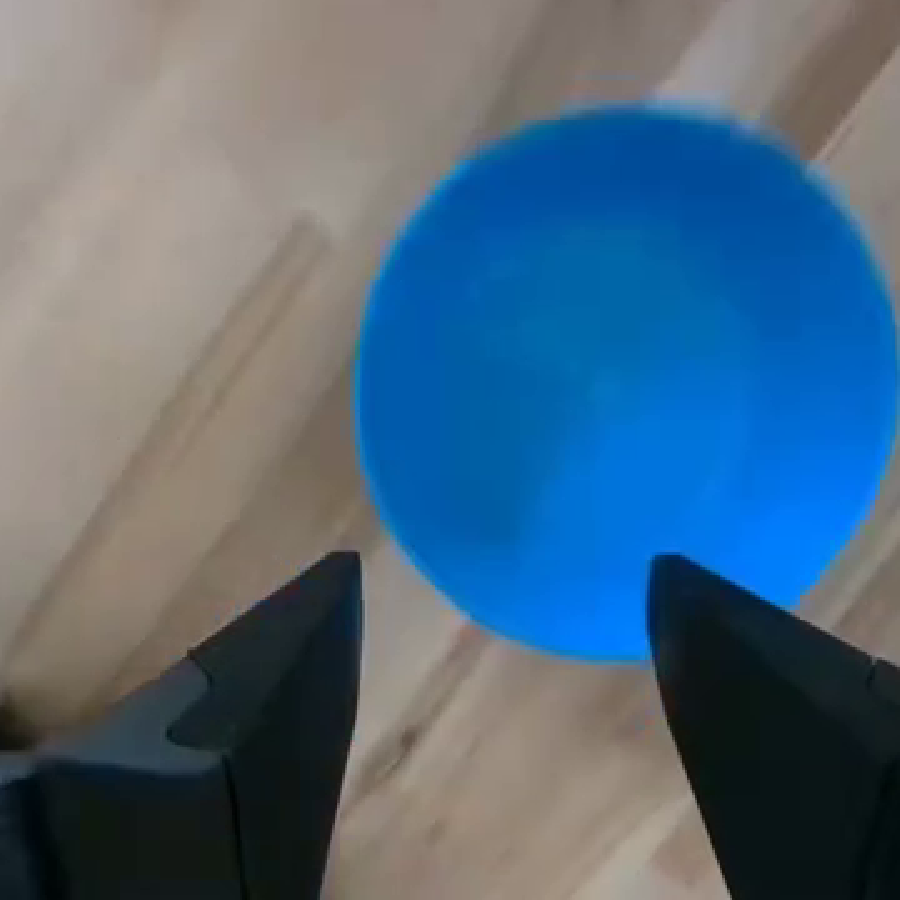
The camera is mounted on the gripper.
how far is the blue bowl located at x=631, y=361 away from the gripper tips
I need it in inches. Answer in a sentence.
The blue bowl lies roughly 4.9 in from the fingertips.
